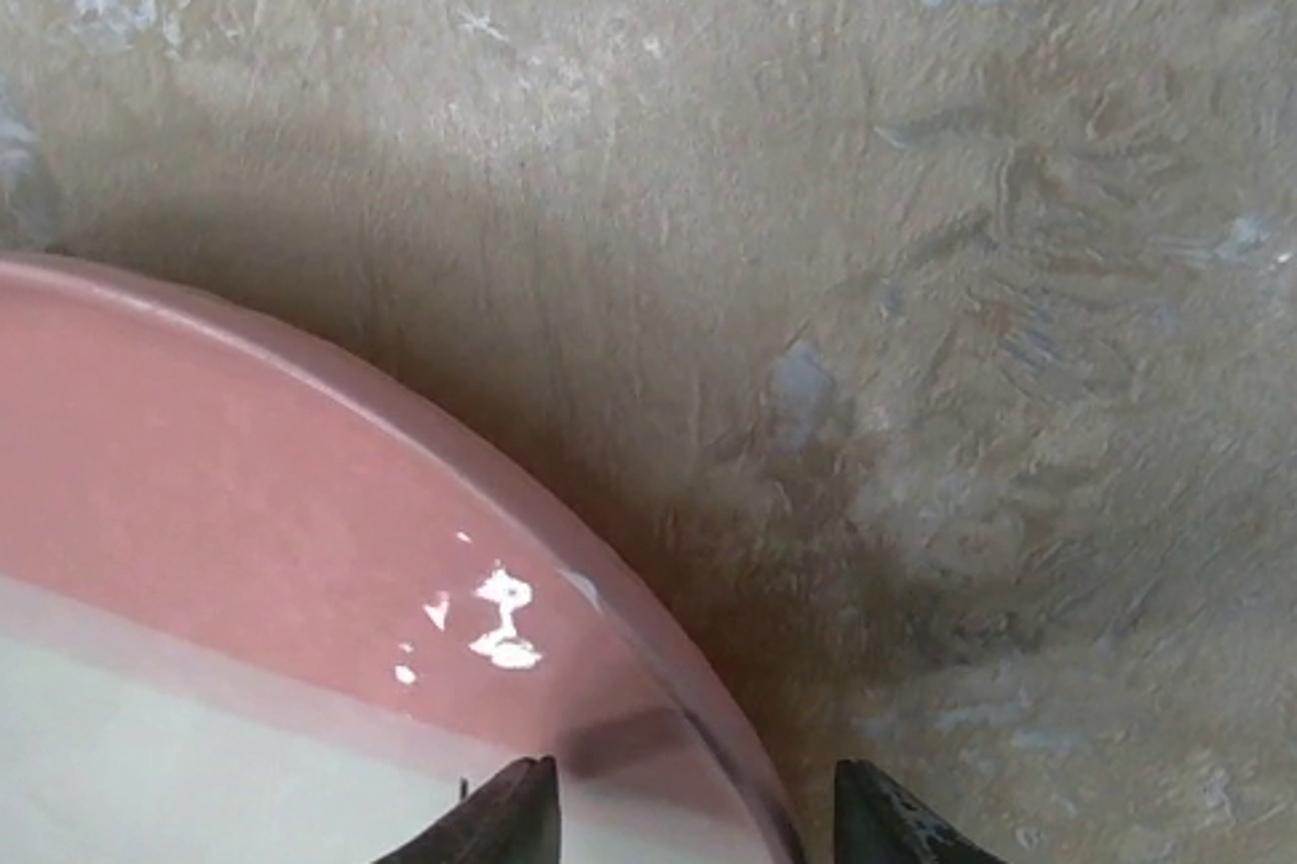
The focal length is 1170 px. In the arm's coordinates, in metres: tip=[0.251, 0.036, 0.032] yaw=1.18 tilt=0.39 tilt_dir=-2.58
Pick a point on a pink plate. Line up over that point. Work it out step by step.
Pink plate: at (116, 605)
Spot straight below the gripper: (694, 763)
Offset right in the picture ~ -0.090 m
Offset up in the picture ~ 0.004 m
Picture right, in the arm's axes = (cos(yaw), sin(yaw)) = (cos(1.18), sin(1.18)) = (0.381, 0.925)
Picture up, in the arm's axes = (-sin(yaw), cos(yaw)) = (-0.925, 0.381)
Move = offset right * picture right + offset up * picture up = -0.090 * (0.381, 0.925) + 0.004 * (-0.925, 0.381) = (-0.038, -0.082) m
Target = tip + move = (0.251, 0.036) + (-0.038, -0.082) = (0.213, -0.046) m
Distance to move = sqrt((-0.038)**2 + (-0.082)**2) = 0.090 m
Lined up before moving (within 0.02 m)? 0.090 >= 0.02, so no
